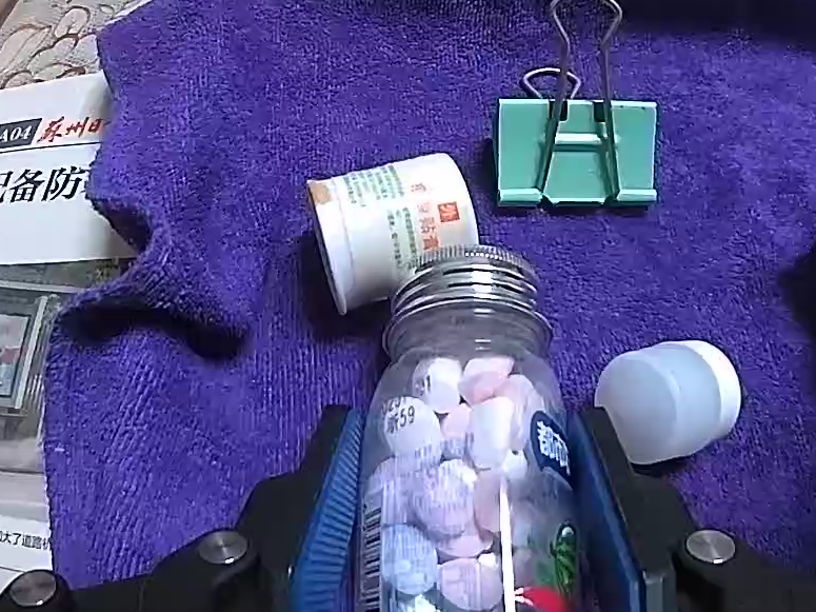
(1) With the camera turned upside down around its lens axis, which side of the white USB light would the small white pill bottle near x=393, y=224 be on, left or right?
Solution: right
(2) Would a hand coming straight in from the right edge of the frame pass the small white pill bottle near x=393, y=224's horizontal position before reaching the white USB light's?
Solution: no
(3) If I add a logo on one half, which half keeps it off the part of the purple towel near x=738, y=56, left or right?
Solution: left
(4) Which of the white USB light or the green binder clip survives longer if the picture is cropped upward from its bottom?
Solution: the green binder clip
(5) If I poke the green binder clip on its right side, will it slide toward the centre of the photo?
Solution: yes
